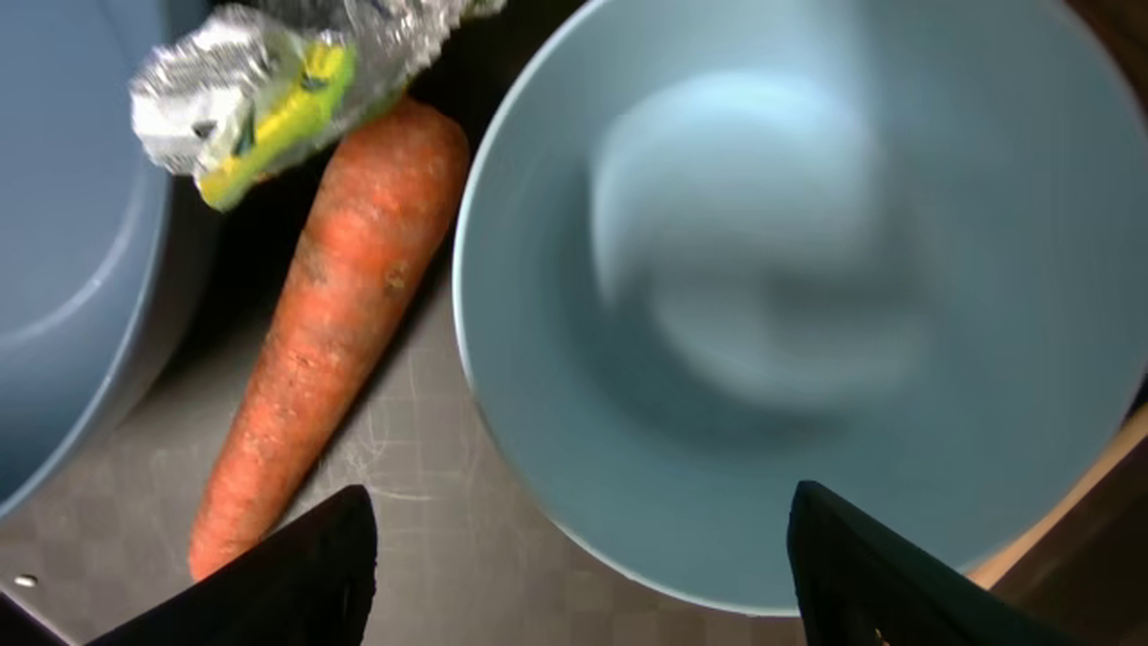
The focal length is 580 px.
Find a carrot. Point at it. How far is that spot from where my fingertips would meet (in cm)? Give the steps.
Where the fingertips would meet: pixel (567, 534), depth ≈ 9.5 cm
Carrot: pixel (384, 207), depth ≈ 11.9 cm
Forward = object depth − fingertip depth = 11.9 − 9.5 = 2.4 cm
Right of the fingertips ≈ -3.8 cm
Down from the fingertips ≈ -5.8 cm
Straight-line distance = √(forward² + right² + down²) = √(2.4² + (-3.8)² + (-5.8)²) = 7.3 cm
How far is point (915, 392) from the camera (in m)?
0.132
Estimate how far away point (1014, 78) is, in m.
0.101
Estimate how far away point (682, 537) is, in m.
0.118
